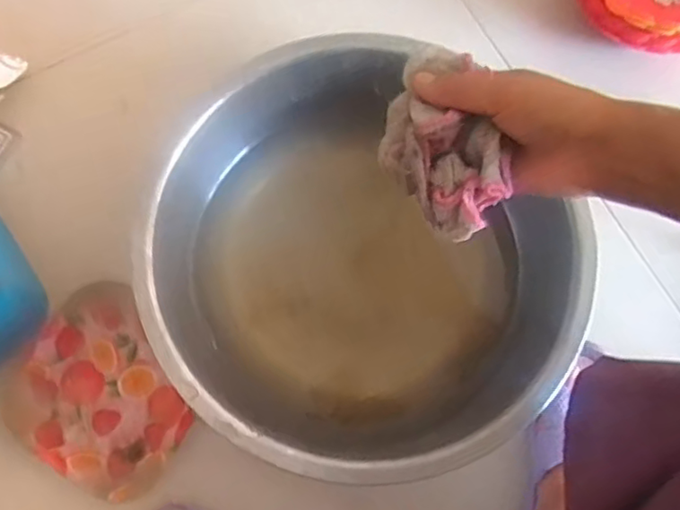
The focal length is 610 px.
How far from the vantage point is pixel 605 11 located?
765mm

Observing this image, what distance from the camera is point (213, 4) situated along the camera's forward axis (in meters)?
0.71

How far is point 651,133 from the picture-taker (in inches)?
13.12

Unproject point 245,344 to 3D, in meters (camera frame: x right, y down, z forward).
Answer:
(-0.095, 0.089, 0.616)

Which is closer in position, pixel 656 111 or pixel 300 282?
pixel 656 111

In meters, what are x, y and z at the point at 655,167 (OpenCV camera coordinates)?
(0.169, -0.047, 0.335)

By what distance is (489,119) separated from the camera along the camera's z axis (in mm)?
374

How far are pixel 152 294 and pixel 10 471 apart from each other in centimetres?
26.9

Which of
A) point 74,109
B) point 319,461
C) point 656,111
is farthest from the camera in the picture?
point 74,109

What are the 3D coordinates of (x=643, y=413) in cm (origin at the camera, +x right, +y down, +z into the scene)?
(17.8, 9.3, 37.4)

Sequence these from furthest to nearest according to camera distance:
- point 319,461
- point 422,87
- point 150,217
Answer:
1. point 150,217
2. point 319,461
3. point 422,87

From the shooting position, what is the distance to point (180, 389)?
490mm

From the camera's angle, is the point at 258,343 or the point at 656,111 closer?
the point at 656,111

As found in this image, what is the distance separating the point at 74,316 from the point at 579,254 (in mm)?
497

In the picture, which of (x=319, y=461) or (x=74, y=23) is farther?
(x=74, y=23)

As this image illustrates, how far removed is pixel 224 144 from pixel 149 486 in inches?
13.01

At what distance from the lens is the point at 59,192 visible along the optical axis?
672mm

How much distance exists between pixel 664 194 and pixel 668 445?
143 mm

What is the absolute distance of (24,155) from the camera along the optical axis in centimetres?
68.5

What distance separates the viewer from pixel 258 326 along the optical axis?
63.0 cm

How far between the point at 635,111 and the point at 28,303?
50.1 cm

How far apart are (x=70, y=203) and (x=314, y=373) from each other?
32.7 centimetres

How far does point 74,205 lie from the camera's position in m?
0.67
